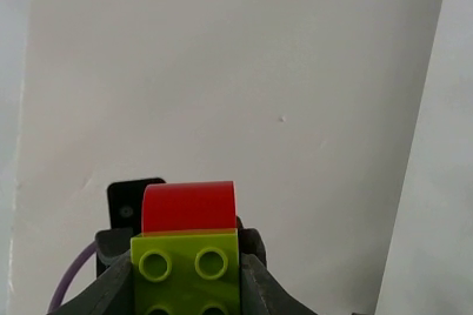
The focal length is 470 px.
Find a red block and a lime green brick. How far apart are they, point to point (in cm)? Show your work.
Red block: at (195, 206), depth ≈ 15.6 cm
Lime green brick: at (187, 300), depth ≈ 13.5 cm
Offset in the image plane ≈ 2.7 cm
Depth offset = 15.6 − 13.5 = 2.1 cm
Total distance = √(offset in the image plane² + depth offset²) = √(2.7² + 2.1²) = 3.4 cm
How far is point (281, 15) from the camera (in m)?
0.638
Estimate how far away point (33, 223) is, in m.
0.714
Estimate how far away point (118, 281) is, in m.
0.116
